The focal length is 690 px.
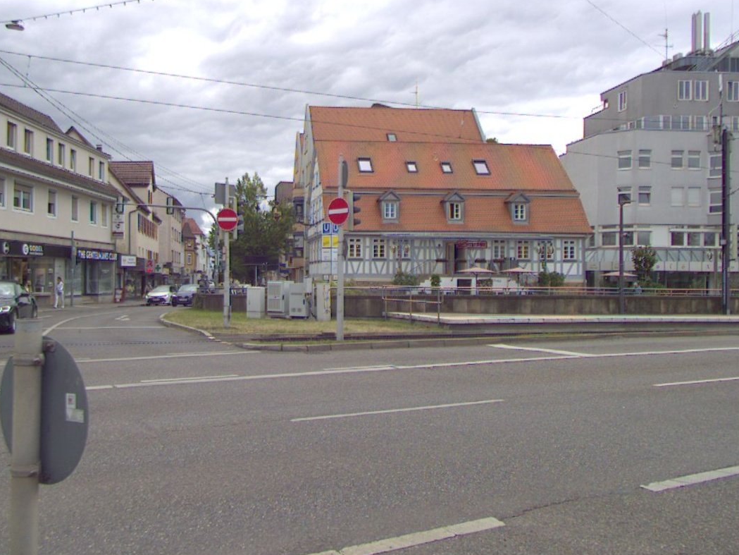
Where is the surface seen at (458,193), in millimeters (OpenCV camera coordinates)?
(5970, -5553, 48886)

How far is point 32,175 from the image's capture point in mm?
35375

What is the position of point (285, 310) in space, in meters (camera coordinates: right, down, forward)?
(-2.98, 1.13, 24.28)

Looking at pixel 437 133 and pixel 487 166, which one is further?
pixel 437 133

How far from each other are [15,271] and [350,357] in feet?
101

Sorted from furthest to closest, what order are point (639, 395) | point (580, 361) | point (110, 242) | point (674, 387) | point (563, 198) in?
point (563, 198) → point (110, 242) → point (580, 361) → point (674, 387) → point (639, 395)

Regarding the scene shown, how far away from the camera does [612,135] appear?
2383 inches

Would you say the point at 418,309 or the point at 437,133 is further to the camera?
the point at 437,133

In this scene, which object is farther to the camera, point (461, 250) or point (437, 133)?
point (437, 133)

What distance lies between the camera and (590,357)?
1314cm

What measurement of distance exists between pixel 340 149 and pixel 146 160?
75.4 ft

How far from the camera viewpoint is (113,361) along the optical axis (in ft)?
36.1

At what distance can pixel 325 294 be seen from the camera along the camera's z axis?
24.4 m

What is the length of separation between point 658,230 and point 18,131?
49473 mm

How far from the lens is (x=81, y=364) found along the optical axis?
34.6 feet

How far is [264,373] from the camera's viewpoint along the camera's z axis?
9.96 metres

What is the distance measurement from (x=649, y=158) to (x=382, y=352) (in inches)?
2087

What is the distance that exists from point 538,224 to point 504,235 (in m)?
2.43

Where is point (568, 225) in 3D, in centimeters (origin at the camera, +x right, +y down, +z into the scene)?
(1344, -347, 4994)

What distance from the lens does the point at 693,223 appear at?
61042 mm

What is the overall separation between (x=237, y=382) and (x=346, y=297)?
15.7 m

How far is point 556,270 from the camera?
47330mm

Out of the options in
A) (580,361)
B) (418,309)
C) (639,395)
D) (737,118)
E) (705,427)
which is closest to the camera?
(705,427)
